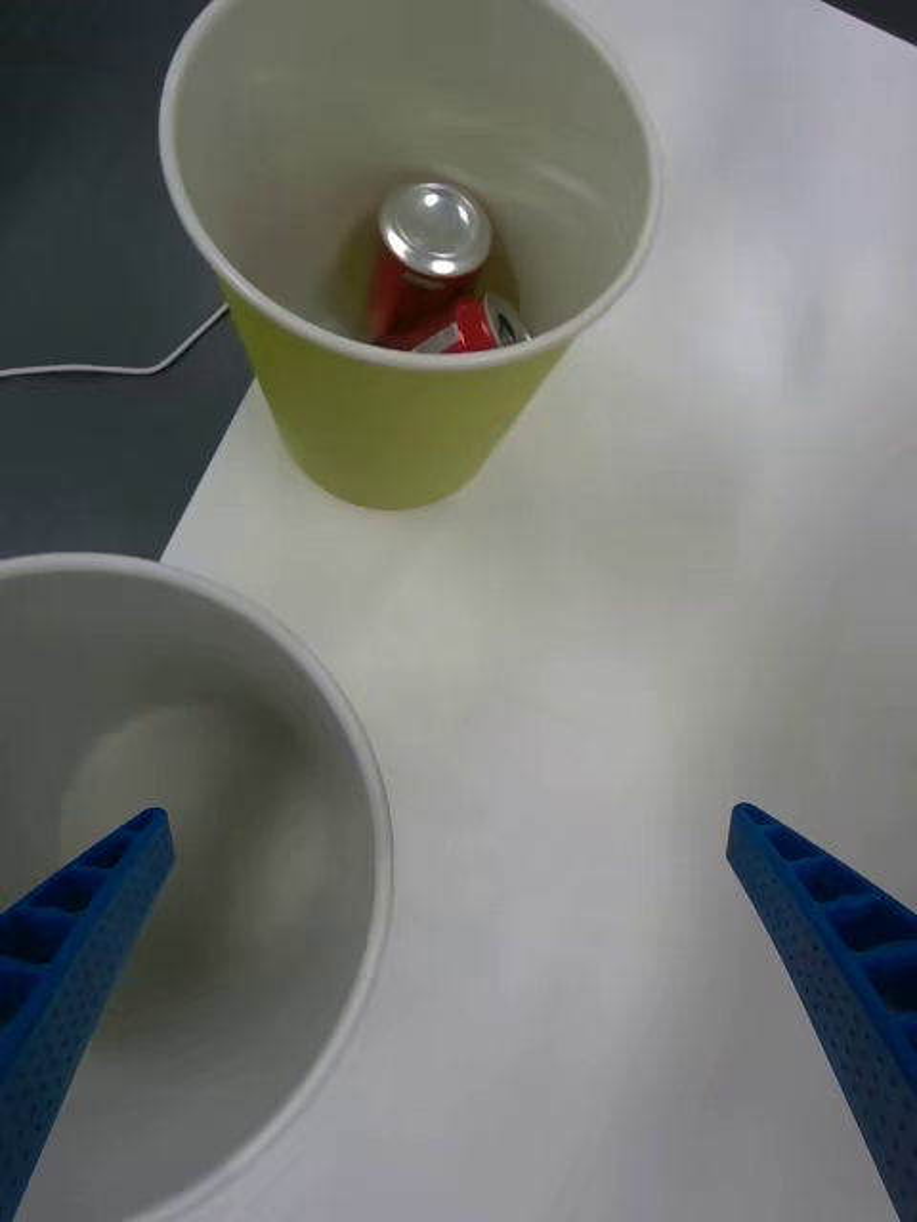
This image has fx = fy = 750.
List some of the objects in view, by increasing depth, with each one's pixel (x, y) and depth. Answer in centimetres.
1. yellow-green bucket: [285, 125], 37.0 cm
2. red soda can: [434, 239], 40.2 cm
3. white bucket: [128, 686], 42.6 cm

